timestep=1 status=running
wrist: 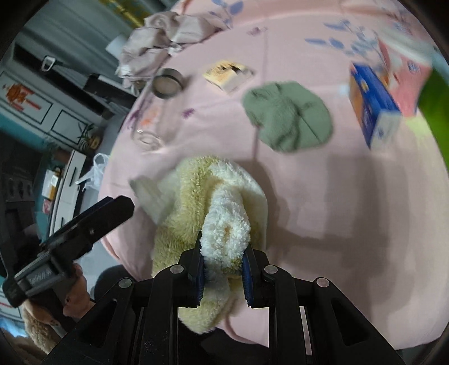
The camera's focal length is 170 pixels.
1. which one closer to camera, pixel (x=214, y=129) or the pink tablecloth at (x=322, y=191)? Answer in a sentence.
Of the two, pixel (x=214, y=129) and the pink tablecloth at (x=322, y=191), the one nearest the camera is the pink tablecloth at (x=322, y=191).
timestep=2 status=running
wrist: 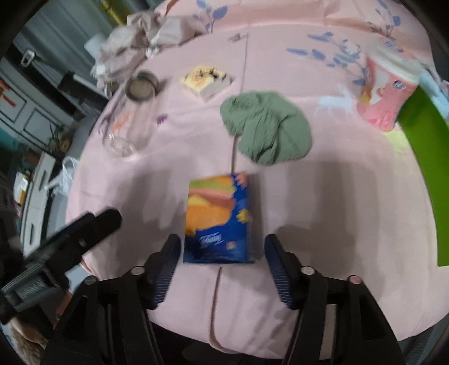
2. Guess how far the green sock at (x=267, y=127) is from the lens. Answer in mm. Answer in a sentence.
The photo places the green sock at (x=267, y=127) at a depth of 135 mm.
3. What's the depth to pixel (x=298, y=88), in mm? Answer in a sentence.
Measured from the camera, pixel (x=298, y=88) is 182 mm away.
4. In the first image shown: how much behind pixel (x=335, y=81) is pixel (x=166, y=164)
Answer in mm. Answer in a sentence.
The camera's distance to pixel (x=166, y=164) is greater than its distance to pixel (x=335, y=81) by 87 mm.
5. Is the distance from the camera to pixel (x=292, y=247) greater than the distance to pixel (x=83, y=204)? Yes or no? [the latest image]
no
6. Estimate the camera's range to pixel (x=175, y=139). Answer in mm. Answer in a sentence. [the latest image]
From where the picture was taken, pixel (x=175, y=139) is about 212 mm away.
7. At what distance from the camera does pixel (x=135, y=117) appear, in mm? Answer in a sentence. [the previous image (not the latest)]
The camera sees pixel (x=135, y=117) at a depth of 353 mm.
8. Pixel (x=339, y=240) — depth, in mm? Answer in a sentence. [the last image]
Pixel (x=339, y=240) is at a depth of 116 mm.
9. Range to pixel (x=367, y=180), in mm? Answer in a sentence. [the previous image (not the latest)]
Measured from the camera, pixel (x=367, y=180) is 109 mm away.
